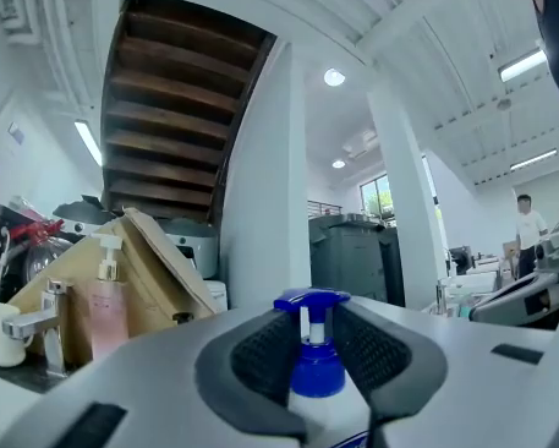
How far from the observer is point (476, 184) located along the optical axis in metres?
3.205

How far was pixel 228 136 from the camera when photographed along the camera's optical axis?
1.656 meters

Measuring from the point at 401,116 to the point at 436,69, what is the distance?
101.2 cm

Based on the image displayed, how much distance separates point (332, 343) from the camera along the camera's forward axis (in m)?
0.097

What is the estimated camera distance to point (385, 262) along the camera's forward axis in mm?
1267

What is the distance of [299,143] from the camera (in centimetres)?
84.3

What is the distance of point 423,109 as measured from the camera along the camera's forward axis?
166.7 centimetres

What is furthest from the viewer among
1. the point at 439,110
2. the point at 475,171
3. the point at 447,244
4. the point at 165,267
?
the point at 447,244

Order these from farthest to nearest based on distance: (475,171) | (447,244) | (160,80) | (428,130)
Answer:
(447,244)
(475,171)
(428,130)
(160,80)

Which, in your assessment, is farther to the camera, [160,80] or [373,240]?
[160,80]

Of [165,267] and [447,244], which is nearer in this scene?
[165,267]

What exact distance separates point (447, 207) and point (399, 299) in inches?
190.91

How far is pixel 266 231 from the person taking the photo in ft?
3.131

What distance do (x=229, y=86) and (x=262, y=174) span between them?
0.984 metres

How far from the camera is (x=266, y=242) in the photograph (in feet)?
3.077

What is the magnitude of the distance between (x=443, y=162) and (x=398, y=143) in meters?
2.467

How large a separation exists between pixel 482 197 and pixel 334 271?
5.426 metres

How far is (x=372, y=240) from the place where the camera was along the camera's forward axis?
40.12 inches

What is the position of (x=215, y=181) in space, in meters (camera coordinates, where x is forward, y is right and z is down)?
(1.971, -0.698, -0.448)

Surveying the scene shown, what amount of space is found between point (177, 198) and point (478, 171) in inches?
235.62

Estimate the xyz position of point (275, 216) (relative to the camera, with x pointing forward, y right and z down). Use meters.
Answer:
(0.860, -0.018, -0.037)

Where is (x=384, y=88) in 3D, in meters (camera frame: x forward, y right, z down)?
(1.205, 0.886, -1.200)

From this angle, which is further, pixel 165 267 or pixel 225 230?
pixel 225 230
